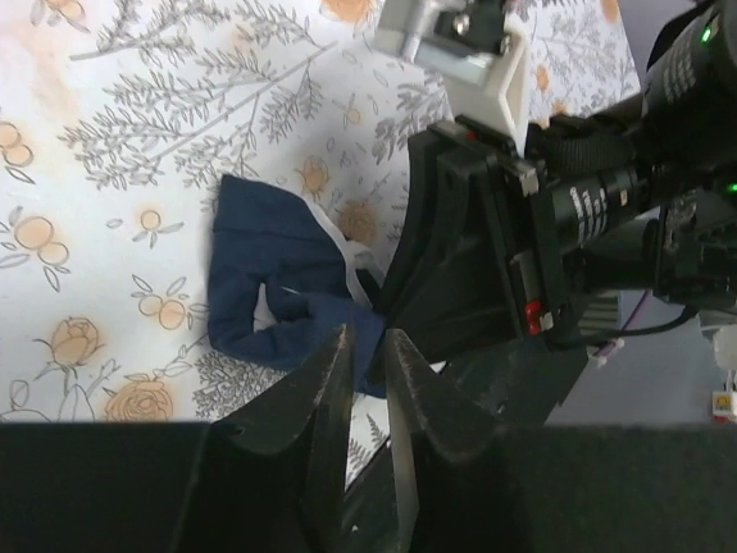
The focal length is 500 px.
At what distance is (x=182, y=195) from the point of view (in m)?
0.226

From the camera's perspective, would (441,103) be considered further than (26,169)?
Yes

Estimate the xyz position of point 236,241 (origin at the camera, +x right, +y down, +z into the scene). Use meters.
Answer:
(-0.060, -0.016, 0.230)

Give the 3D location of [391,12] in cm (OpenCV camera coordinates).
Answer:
(0.9, -10.3, 19.5)

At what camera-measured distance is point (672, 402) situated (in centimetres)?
60.5

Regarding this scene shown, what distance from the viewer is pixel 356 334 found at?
9.59 inches

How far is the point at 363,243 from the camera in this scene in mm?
293

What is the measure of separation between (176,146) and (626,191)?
20.3cm

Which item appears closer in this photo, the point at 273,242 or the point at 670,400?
the point at 273,242

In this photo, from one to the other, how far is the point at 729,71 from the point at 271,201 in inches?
7.28

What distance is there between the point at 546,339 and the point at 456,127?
0.253 metres

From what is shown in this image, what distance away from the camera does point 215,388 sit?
234 millimetres

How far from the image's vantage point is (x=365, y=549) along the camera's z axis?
0.290m

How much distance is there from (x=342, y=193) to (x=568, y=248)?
124 mm

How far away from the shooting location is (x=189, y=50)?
228 millimetres

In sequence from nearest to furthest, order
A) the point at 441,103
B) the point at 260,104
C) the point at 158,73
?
the point at 158,73, the point at 260,104, the point at 441,103

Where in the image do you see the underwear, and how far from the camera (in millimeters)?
(274, 286), 237 millimeters

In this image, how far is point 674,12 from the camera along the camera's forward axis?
53.6 centimetres
